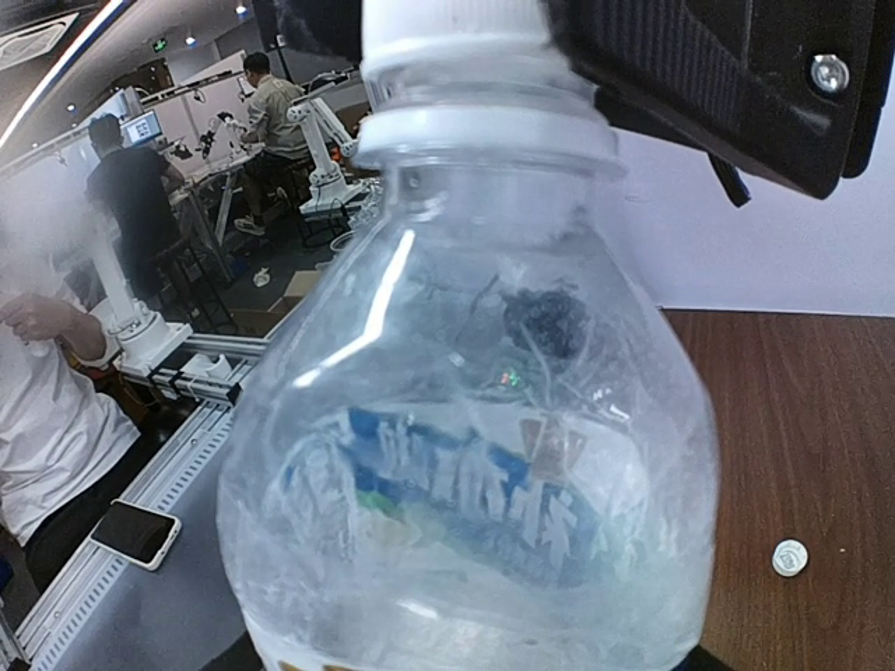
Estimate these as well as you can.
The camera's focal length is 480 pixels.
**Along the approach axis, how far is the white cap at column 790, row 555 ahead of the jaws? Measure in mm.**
143 millimeters

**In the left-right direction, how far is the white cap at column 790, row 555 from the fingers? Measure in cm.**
29 centimeters right

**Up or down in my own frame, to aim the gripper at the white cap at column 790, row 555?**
down

